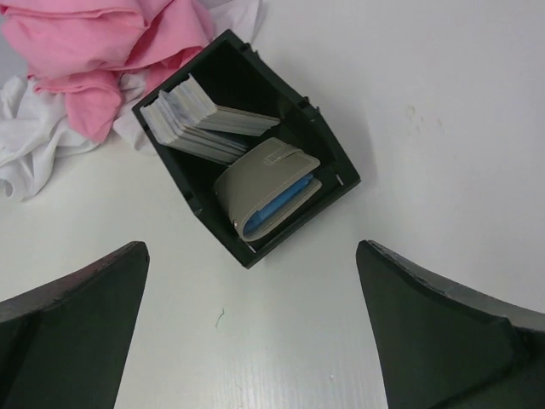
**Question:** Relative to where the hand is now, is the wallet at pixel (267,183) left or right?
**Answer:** Right

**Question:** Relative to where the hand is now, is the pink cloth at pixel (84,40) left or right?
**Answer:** Left

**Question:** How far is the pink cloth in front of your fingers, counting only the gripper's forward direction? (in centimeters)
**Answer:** 28.7 cm

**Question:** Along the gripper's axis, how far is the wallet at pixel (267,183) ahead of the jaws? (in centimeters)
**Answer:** 11.5 cm

